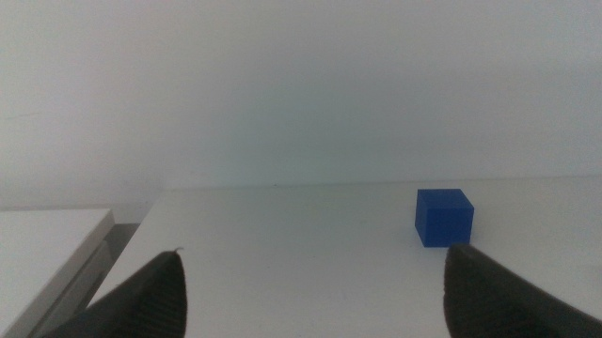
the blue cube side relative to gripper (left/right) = right
